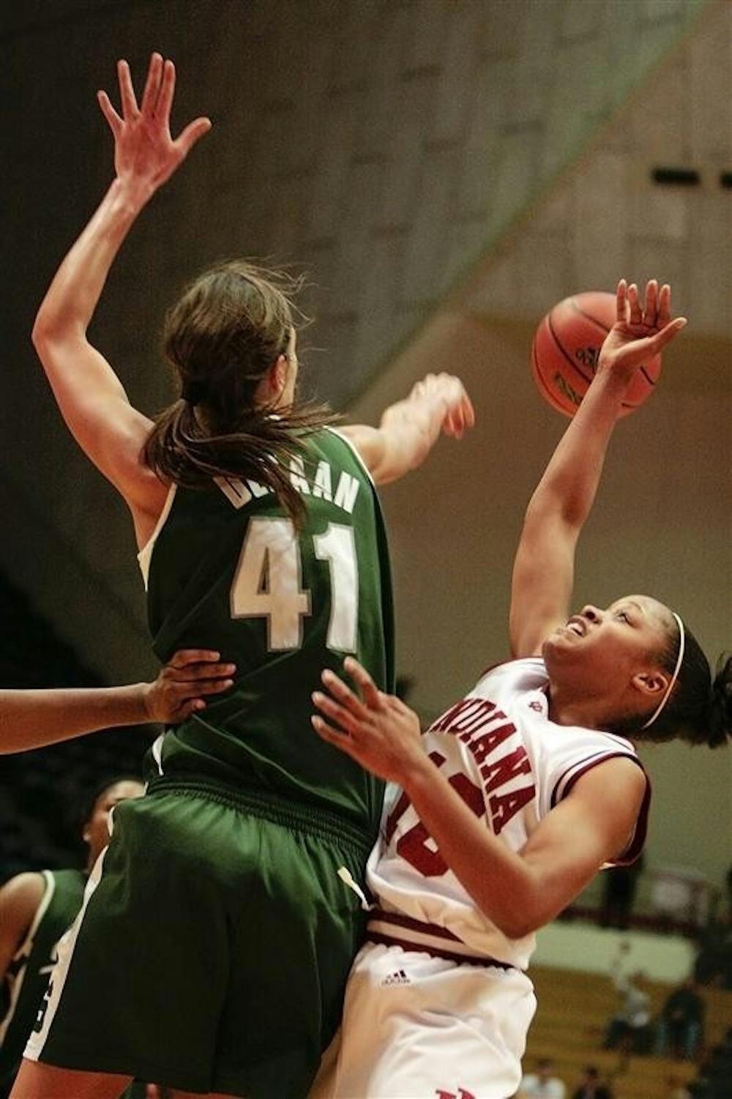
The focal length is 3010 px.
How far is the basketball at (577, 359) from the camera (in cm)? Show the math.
Edges: (531, 355), (660, 355)
Actual size ≈ 29.2 cm
Size in the image = 660 − 531 = 129 px
Depth = focal length × actual size / size in the image = 3010 × 29.2 / 129 = 681.3 cm
